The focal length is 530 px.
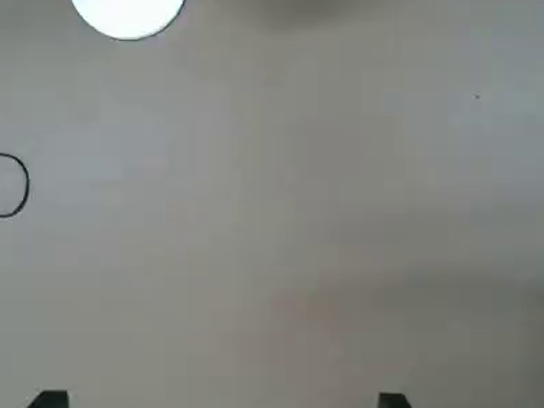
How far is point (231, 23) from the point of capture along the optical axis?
0.640 meters

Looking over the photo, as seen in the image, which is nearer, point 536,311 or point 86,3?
point 86,3

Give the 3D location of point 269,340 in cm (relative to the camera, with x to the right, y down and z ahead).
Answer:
(-0.4, 17.1, 65.6)

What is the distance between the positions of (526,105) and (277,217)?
1.088 ft

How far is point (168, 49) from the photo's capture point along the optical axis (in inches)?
25.12

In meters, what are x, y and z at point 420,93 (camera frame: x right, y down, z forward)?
(0.179, -0.133, 0.650)

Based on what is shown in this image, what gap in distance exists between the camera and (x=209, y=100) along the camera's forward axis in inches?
25.28

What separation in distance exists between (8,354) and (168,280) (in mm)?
225

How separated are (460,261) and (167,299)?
0.367 meters

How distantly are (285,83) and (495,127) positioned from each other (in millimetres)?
261

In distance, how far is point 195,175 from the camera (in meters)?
0.645

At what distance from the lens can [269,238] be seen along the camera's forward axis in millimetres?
651

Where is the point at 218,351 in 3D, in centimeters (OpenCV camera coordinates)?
(-6.7, 18.5, 65.4)

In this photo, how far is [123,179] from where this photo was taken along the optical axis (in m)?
0.642

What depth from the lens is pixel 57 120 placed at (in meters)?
0.637

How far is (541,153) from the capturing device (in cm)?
65.8

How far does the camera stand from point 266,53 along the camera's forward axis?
642mm

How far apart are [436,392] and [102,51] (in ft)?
1.939

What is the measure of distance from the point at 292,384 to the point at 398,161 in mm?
307
